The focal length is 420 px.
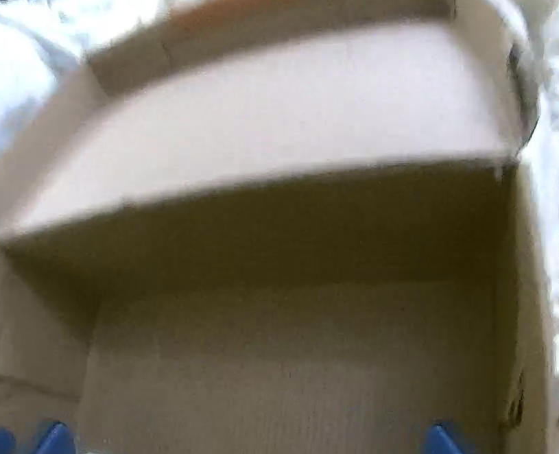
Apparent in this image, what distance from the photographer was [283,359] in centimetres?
22.8

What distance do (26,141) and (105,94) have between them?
9.7 cm

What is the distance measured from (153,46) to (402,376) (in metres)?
0.29

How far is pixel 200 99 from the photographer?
0.24 metres

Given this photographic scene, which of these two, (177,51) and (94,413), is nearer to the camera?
(94,413)

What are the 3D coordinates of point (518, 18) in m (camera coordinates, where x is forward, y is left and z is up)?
(0.259, -0.182, 0.169)

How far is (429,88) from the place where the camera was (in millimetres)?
170

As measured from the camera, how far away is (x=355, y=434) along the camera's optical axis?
194mm

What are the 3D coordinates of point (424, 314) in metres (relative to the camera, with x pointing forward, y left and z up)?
(0.211, -0.077, -0.044)

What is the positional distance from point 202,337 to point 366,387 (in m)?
0.11

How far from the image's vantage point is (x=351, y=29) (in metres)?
0.26

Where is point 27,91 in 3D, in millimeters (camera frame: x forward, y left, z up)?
(454, 313, 189)

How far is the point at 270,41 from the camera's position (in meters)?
0.28

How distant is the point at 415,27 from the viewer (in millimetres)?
233

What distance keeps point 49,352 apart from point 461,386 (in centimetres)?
25.6

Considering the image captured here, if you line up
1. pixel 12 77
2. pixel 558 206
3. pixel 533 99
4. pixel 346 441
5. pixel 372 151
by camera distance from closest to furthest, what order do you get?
1. pixel 533 99
2. pixel 372 151
3. pixel 346 441
4. pixel 558 206
5. pixel 12 77

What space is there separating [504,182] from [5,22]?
2.148 ft

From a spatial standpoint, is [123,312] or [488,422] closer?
[488,422]

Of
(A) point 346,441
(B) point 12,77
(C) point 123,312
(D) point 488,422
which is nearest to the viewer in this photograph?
(D) point 488,422

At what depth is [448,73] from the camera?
0.18 meters

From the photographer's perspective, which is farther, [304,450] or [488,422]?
[304,450]

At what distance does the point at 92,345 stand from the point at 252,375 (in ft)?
0.44

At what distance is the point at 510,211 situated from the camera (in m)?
0.14
